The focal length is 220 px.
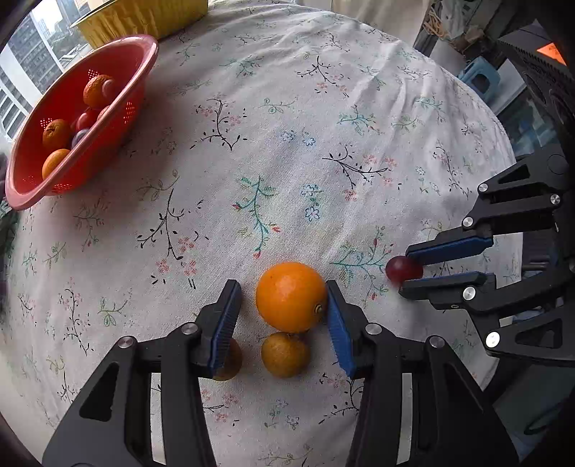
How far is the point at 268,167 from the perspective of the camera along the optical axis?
146 millimetres

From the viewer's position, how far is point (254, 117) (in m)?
0.16

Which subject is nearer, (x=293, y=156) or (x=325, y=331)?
(x=325, y=331)

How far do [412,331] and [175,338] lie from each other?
0.481 feet

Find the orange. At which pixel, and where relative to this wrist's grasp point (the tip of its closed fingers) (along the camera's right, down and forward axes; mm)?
(290, 296), offset (4, -4, -30)

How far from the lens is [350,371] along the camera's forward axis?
6.2 centimetres

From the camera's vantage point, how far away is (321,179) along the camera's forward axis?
0.476 ft

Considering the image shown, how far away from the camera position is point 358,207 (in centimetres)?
14.2

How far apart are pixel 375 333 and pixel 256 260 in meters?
0.08

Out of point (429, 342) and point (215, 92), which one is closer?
point (429, 342)

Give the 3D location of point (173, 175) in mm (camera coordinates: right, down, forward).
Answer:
(-76, -39, 142)

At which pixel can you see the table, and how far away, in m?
(323,125), 0.158 m

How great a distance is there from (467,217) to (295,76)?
0.19 metres

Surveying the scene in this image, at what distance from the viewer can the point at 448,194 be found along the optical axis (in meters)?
0.15

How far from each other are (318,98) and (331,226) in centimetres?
11.7

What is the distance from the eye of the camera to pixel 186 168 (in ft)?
0.47

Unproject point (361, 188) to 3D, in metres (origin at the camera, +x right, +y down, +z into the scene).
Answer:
(0.057, -0.029, 0.147)

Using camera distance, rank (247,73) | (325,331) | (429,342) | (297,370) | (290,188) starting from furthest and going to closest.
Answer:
(247,73)
(290,188)
(325,331)
(297,370)
(429,342)

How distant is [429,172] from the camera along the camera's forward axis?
15.4 centimetres

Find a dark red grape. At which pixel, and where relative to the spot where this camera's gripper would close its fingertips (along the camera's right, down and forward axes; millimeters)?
(402, 269), offset (75, -11, -11)
